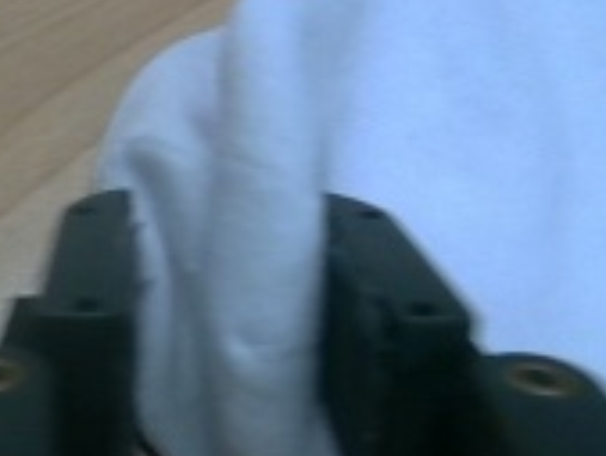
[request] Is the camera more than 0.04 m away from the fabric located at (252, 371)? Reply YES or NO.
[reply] YES.
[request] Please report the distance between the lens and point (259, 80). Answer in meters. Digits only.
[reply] 0.107
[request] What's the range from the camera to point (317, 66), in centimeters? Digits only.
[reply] 12.4
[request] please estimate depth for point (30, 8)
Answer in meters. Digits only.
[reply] 0.132
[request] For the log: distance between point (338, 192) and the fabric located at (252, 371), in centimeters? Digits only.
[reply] 3.3
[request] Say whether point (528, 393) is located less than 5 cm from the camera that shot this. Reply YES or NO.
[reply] NO.
